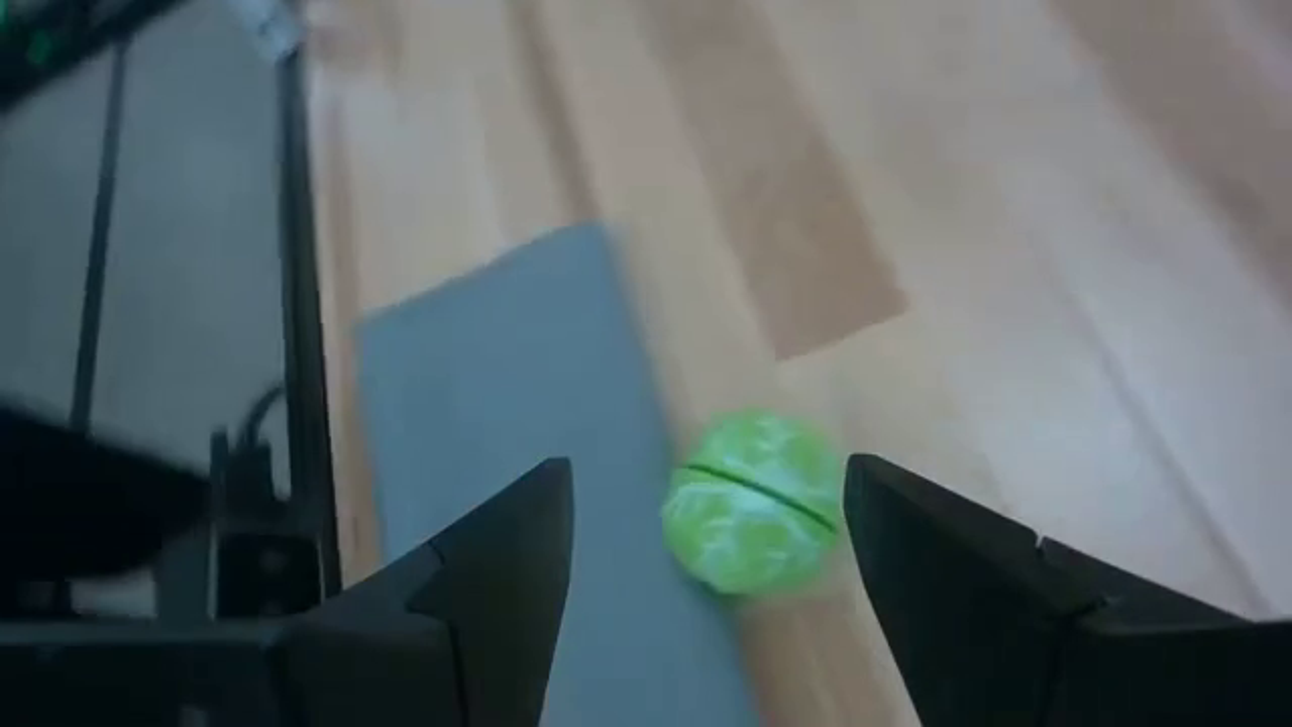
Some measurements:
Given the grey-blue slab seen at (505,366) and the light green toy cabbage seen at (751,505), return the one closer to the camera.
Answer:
the light green toy cabbage
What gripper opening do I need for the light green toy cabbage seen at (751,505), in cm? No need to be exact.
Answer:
4 centimetres
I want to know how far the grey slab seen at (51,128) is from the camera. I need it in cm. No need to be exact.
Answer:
46 centimetres
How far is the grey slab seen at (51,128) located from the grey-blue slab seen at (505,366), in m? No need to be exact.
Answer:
0.46 metres
